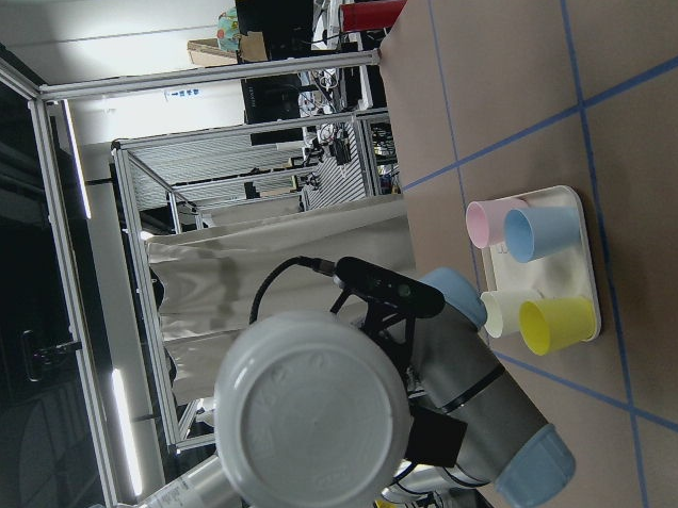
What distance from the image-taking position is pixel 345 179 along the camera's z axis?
7.685 feet

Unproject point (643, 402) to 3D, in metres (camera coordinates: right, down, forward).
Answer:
(0.379, 0.185, 0.612)

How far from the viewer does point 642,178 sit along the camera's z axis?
550 mm

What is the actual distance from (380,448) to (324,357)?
71mm

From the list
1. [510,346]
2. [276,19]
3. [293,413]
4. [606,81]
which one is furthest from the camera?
[276,19]

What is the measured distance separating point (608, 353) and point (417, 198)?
0.71 m

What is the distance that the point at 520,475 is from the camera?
415 millimetres

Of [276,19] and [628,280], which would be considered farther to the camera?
[276,19]

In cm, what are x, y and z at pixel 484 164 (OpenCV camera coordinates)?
(26.9, -16.6, 90.9)

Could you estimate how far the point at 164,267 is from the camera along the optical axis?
1.87 metres

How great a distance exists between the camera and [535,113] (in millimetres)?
726

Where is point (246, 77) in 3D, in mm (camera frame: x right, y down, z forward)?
(-253, -485, 1350)

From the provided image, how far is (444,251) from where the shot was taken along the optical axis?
46.72 inches

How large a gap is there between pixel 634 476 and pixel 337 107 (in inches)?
76.09

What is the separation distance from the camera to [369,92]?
78.11 inches

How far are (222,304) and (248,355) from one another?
1666 millimetres

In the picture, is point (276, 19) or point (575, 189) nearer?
point (575, 189)

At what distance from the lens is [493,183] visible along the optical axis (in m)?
0.89

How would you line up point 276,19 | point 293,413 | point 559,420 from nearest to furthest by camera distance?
1. point 293,413
2. point 559,420
3. point 276,19

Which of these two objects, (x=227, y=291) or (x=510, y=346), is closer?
(x=510, y=346)

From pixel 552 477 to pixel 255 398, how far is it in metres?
0.27

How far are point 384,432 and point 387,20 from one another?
1.19 meters

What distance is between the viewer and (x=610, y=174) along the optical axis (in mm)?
599
